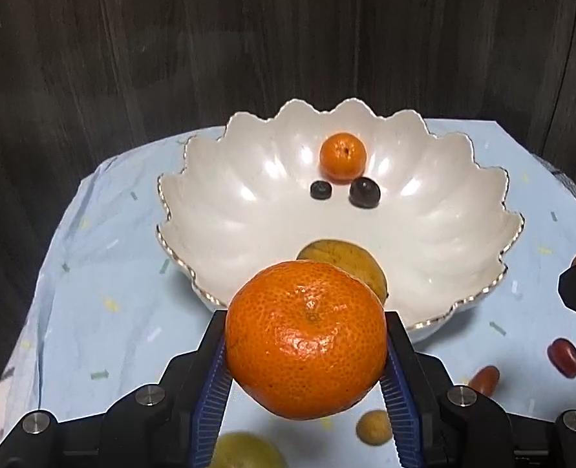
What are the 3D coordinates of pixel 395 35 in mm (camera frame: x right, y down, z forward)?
(181, -339, 601)

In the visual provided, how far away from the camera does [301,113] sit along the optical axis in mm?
401

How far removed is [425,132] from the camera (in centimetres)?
37.1

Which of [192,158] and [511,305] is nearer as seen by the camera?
[511,305]

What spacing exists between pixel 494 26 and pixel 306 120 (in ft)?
1.06

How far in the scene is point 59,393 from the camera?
0.23 metres

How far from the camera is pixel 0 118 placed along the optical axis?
378 millimetres

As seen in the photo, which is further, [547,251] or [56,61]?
[56,61]

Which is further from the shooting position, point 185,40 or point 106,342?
point 185,40

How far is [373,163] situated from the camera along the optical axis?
398 mm

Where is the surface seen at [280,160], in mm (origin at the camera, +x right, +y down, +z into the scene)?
(-8, -74, 396)

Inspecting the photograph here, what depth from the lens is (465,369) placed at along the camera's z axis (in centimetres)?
24.6

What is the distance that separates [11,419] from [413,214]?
1.253 ft

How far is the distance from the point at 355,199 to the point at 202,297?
195mm

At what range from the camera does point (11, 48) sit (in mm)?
343

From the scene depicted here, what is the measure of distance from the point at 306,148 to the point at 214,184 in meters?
0.10

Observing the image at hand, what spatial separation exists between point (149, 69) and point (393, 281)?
41.1cm

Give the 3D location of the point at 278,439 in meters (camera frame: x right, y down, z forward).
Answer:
(-0.007, 0.126, 0.220)

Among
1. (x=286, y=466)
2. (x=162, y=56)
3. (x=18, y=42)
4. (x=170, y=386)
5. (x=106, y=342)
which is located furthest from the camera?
(x=162, y=56)

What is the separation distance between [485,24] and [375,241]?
1.264ft

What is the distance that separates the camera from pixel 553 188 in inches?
14.84

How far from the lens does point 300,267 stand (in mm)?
105

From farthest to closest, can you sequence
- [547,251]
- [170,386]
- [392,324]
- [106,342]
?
[547,251] > [106,342] > [392,324] > [170,386]
